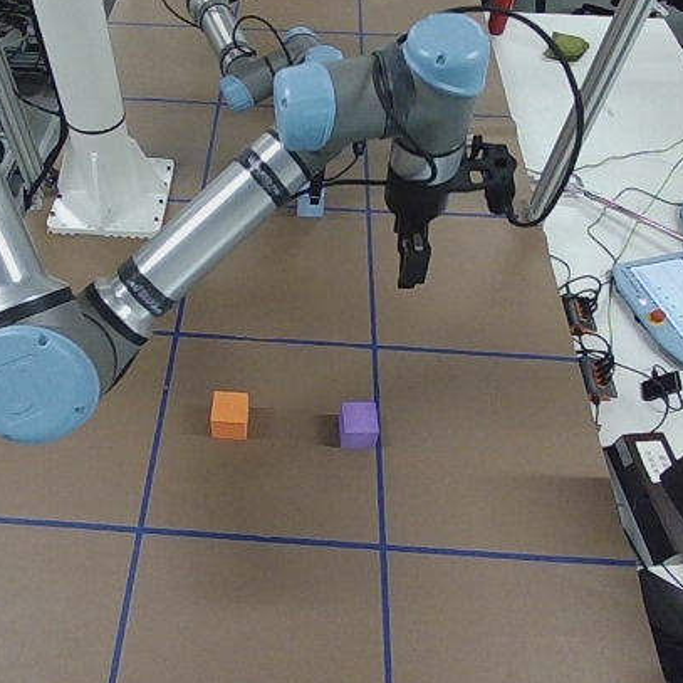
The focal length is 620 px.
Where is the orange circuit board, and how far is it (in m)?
(598, 371), 1.276 m
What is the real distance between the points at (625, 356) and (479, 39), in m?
1.048
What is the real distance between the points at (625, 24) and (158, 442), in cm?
108.5
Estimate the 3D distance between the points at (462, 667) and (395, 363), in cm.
54.0
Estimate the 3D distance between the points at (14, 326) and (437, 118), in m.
0.431
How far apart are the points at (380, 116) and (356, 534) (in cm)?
68.2
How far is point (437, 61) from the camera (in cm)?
53.3
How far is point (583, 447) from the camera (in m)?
1.107
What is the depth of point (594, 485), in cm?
106.2
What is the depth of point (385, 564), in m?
0.985
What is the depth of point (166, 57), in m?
1.838
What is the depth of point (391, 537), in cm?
100.8
